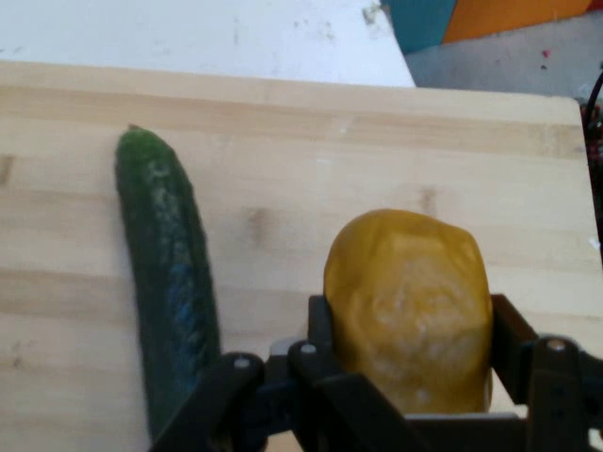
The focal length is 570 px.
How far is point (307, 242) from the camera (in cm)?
31.3
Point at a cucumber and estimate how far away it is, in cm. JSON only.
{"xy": [179, 333], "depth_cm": 25.4}
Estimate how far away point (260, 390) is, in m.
0.130
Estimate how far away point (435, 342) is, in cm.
15.5
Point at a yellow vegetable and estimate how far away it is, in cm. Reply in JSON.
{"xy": [407, 292], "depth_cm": 16.1}
